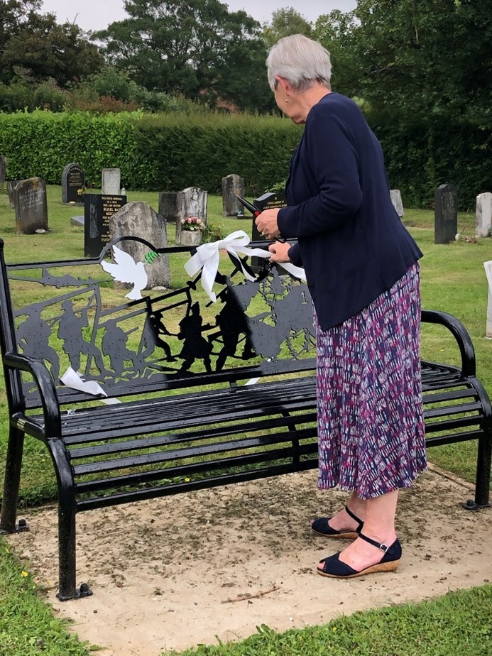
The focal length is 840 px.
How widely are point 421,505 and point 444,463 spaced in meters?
0.62

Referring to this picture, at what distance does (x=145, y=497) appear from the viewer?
9.76 feet

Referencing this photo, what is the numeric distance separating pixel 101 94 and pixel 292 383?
130 feet

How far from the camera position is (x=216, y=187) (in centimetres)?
2686

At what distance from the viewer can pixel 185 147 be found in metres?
26.9

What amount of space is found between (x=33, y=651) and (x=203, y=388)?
10.0 ft

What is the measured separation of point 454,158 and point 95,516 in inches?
874

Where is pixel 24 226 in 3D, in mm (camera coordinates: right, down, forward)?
(-4115, -1880, 15695)

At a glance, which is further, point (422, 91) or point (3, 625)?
point (422, 91)

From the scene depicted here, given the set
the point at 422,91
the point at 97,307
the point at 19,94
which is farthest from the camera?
the point at 19,94

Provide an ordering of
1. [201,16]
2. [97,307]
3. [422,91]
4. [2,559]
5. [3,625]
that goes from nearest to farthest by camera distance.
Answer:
[3,625], [2,559], [97,307], [422,91], [201,16]

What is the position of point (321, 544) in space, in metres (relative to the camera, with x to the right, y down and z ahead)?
(0.30, 0.85, 3.32)

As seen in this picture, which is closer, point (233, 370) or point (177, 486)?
point (177, 486)

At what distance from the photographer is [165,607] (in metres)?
2.80

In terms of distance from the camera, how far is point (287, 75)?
9.49ft

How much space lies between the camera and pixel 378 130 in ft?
84.6

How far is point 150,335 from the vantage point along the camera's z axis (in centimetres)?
372

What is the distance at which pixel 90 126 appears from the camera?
89.0 ft

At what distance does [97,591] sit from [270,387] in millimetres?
1325

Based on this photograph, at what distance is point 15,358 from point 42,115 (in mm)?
26656

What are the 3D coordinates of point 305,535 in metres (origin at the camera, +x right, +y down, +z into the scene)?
(0.24, 0.84, 3.40)

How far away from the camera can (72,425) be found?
3.26m

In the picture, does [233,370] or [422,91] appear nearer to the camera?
[233,370]
